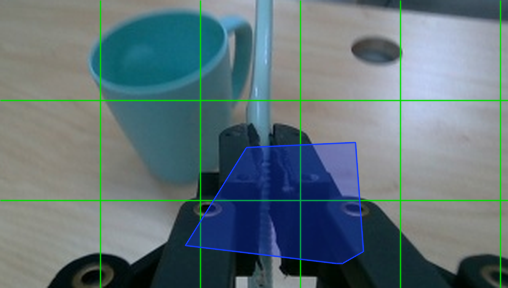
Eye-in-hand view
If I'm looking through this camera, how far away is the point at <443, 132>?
Around 28.5 centimetres.
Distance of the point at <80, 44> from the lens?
It's 39.9 centimetres away.
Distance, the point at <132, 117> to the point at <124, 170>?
I'd say 8.3 centimetres.
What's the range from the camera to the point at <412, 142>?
About 27.9 centimetres.
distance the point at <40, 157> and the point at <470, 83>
Around 38.3 centimetres, point to point.
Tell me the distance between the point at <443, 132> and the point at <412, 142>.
Roughly 2.9 centimetres in a straight line.
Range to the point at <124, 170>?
Roughly 27.3 centimetres from the viewpoint.
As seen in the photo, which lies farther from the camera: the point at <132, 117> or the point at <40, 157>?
That's the point at <40, 157>.
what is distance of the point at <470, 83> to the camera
32.0 centimetres.
